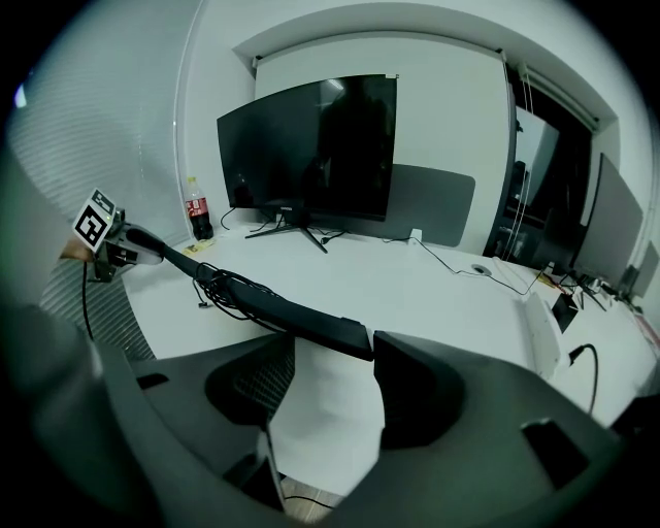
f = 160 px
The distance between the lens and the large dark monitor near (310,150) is 369 millimeters.
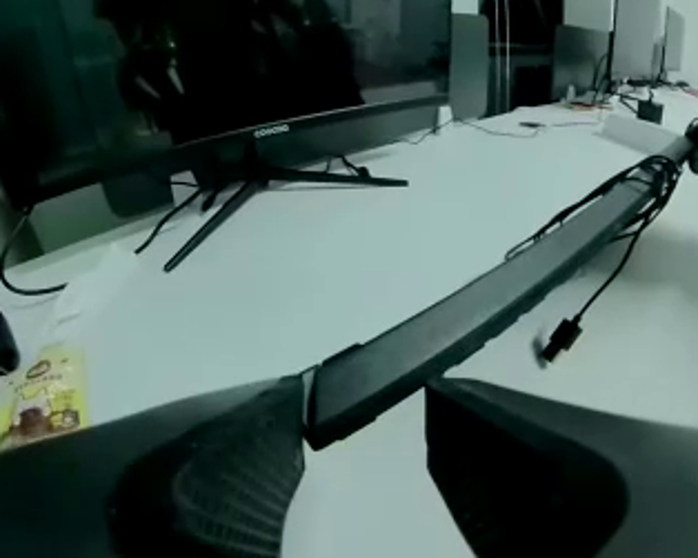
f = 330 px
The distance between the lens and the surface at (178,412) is 72 millimeters.
